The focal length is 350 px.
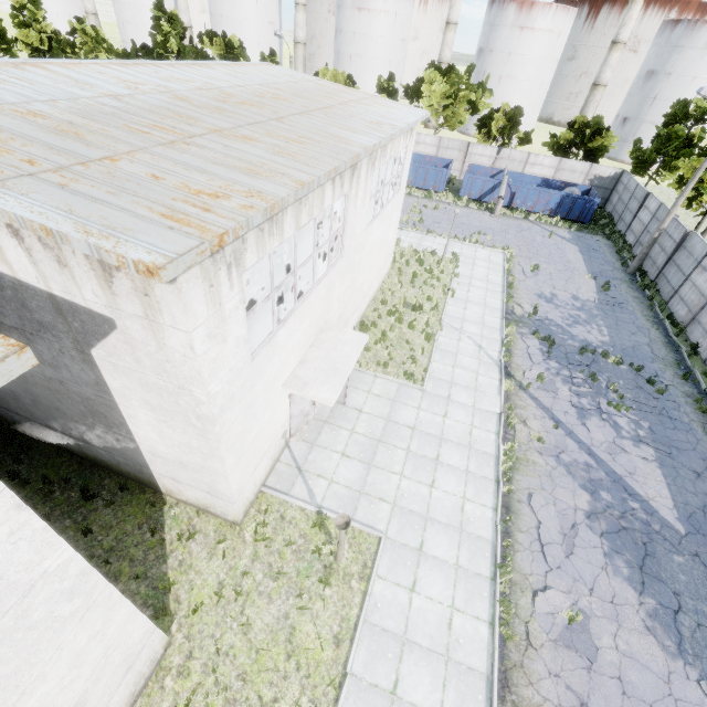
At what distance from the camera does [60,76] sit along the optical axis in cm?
834

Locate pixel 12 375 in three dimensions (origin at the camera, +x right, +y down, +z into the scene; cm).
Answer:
(-261, 17, 271)

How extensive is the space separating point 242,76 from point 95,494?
1501cm

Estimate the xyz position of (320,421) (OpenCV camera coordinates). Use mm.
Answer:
(-1156, 2410, 12539)

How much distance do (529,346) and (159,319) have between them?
16.5 meters

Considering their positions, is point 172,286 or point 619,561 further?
point 619,561

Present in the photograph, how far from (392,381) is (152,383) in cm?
954

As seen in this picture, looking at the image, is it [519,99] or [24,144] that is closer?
[24,144]

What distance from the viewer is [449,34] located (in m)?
55.5

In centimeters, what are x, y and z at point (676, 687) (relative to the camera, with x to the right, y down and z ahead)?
(731, 756, 799)

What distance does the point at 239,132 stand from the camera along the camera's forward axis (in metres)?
8.03

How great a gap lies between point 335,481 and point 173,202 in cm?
870

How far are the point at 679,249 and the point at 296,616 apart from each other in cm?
2892

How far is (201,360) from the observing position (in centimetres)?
570

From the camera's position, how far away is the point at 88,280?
526 centimetres

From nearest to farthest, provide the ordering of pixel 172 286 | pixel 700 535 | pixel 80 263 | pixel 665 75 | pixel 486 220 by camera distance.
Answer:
pixel 172 286, pixel 80 263, pixel 700 535, pixel 486 220, pixel 665 75

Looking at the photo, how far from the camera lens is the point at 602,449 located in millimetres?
12914

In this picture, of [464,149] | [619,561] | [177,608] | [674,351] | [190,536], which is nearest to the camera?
[177,608]

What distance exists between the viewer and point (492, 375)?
15344 millimetres

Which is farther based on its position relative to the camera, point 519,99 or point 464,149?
point 519,99

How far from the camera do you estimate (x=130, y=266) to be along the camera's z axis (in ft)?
12.8

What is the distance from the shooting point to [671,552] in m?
10.3

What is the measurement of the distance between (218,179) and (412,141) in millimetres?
13979
